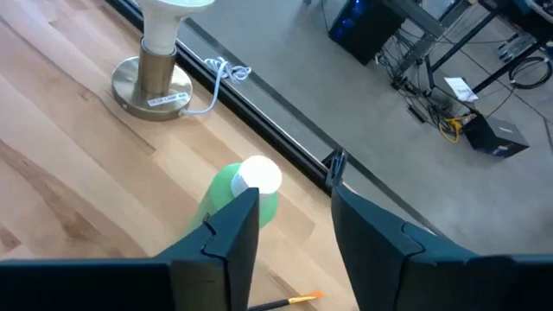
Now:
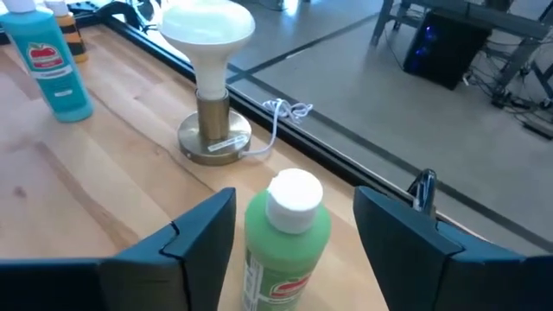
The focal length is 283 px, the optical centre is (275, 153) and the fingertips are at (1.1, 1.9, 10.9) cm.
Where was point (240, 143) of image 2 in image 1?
[181, 101]
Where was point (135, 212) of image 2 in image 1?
[66, 165]
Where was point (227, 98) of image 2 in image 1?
[175, 54]
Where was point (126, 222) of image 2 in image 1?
[56, 174]
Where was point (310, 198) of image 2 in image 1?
[273, 183]
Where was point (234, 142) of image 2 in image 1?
[175, 100]
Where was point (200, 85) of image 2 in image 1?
[149, 36]
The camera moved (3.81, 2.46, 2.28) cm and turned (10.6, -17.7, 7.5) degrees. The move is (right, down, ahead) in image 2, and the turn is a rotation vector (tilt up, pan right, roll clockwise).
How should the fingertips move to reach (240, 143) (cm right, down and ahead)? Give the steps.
Same point in image 1: (181, 101)
Lens distortion: small
Without the rotation = (181, 101) rotated by (-10.6, 17.7, -7.5) degrees = (270, 162)
Parallax in x = 270 - 240 = 30 px
Pixels from centre = 270 - 275 = -5 px
Depth = (focal length · move right - pixels from centre · move ahead) / parallax = (283 · 3.81 - (-5) · 2.28) / 30 = (1078.23 - (-11.4)) / 30 = 1089.63 / 30 = 36.3 cm
Right of the camera = (x - centre x) · depth / focal length = (240 - 275) · 36.3 / 283 = -4.5 cm
Down from the camera = (y - centre y) · depth / focal length = (143 - 153) · 36.3 / 283 = -1.3 cm
From the fingertips = (right, down, depth) - fingertips = (-4.5, -1.3, 36.3) - (1.1, 1.9, 10.9) = (-5.6, -3.2, 25.4) cm
Between the fingers? no
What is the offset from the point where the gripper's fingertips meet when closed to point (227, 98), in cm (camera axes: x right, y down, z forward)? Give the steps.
Same point in image 1: (175, 54)
Lens distortion: small
Without the rotation = (175, 54) rotated by (-10.6, 17.7, -7.5) degrees = (261, 121)
Parallax in x = 261 - 227 = 34 px
Pixels from centre = 261 - 275 = -14 px
Depth = (focal length · move right - pixels from centre · move ahead) / parallax = (283 · 3.81 - (-14) · 2.28) / 34 = (1078.23 - (-31.92)) / 34 = 1110.15 / 34 = 32.7 cm
Right of the camera = (x - centre x) · depth / focal length = (227 - 275) · 32.7 / 283 = -5.5 cm
Down from the camera = (y - centre y) · depth / focal length = (98 - 153) · 32.7 / 283 = -6.4 cm
From the fingertips = (right, down, depth) - fingertips = (-5.5, -6.4, 32.7) - (1.1, 1.9, 10.9) = (-6.6, -8.3, 21.8) cm
Between the fingers? no
